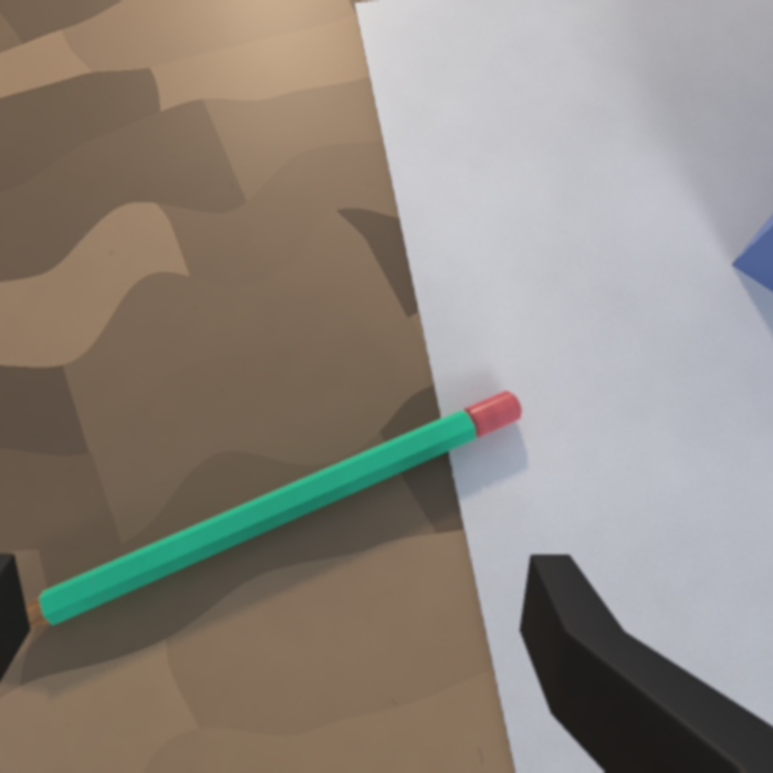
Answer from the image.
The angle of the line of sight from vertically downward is 21°.
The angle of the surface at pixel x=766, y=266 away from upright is 0°.
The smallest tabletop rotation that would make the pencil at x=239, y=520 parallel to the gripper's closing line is 24°.
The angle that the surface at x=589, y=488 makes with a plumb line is 90°.
